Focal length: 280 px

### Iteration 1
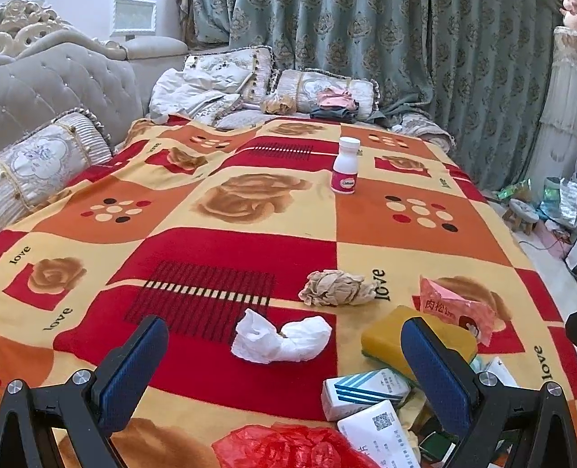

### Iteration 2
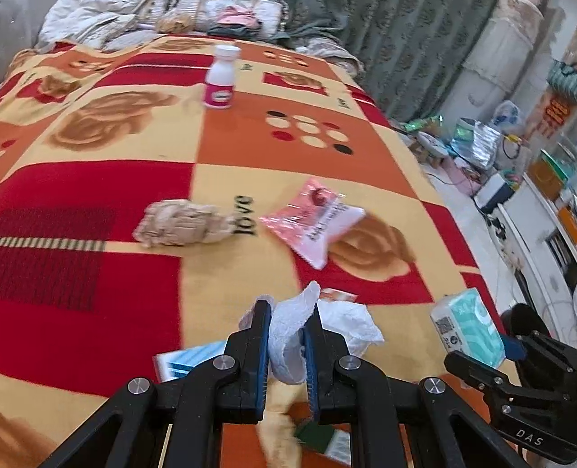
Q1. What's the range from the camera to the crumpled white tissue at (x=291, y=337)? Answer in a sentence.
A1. I'd say 0.105 metres.

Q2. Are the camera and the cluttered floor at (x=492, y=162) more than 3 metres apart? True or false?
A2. false

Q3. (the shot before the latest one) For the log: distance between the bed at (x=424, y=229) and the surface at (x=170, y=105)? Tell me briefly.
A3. Around 1.395 metres.

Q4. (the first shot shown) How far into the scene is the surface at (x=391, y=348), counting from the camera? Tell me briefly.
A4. Somewhere near 0.207 metres.

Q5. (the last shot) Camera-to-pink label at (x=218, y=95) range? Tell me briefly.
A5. Looks like 0.394 metres.

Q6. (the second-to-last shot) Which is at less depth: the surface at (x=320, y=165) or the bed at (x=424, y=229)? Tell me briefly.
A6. Should be the bed at (x=424, y=229).

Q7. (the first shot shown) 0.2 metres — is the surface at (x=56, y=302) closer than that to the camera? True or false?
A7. false

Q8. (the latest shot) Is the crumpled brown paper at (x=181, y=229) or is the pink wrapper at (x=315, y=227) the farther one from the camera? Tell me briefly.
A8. The pink wrapper.

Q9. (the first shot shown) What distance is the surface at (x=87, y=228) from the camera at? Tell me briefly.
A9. Depth: 0.457 metres.

